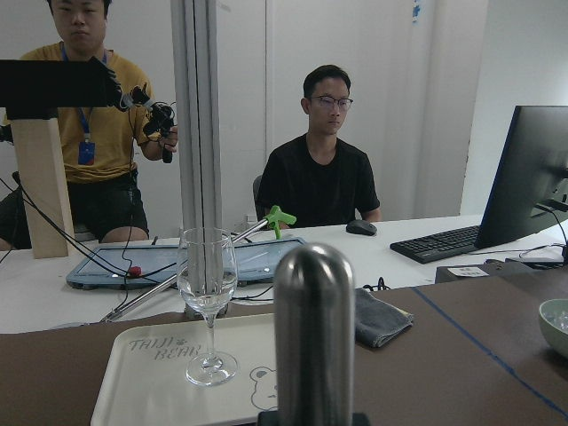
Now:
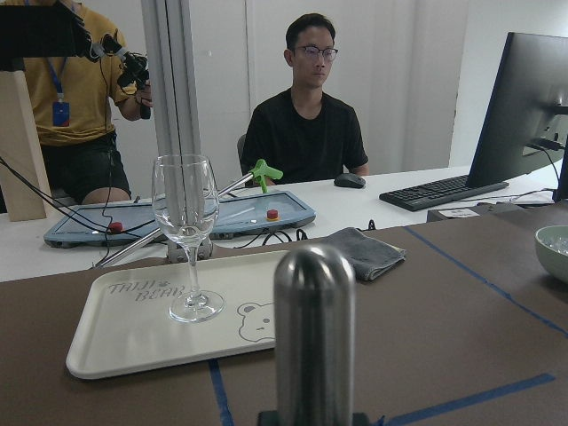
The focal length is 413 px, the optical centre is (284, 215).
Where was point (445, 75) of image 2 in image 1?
[457, 122]
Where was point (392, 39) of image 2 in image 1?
[406, 85]
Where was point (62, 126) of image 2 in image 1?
[87, 165]
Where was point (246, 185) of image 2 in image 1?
[260, 229]
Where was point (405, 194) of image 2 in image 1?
[415, 245]
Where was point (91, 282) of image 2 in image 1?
[114, 338]
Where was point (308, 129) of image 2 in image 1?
[322, 174]
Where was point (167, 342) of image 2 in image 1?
[183, 406]
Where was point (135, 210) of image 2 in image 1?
[153, 253]
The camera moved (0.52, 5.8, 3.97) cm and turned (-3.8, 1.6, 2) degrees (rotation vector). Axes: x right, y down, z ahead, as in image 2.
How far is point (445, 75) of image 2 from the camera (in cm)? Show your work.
In image 1: (457, 122)
Lens distortion: small
With the camera's turn undone = (457, 122) rotated by (3.8, -1.6, -2) degrees = (443, 88)
Parallax in y = 88 - 75 = 13 px
Pixels from centre = 88 - 215 = -127 px
Depth = (focal length * move down - pixels from centre * move ahead) / parallax = (413 * 5.8 - (-127) * 3.97) / 13 = (2395.4 - (-504.19)) / 13 = 2899.59 / 13 = 223.0 cm
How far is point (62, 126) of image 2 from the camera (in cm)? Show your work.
In image 1: (87, 165)
Lens distortion: small
With the camera's turn undone = (87, 165) rotated by (3.8, -1.6, -2) degrees = (68, 143)
Parallax in y = 143 - 126 = 17 px
Pixels from centre = 143 - 215 = -72 px
Depth = (focal length * move down - pixels from centre * move ahead) / parallax = (413 * 5.8 - (-72) * 3.97) / 17 = (2395.4 - (-285.84)) / 17 = 2681.24 / 17 = 157.7 cm
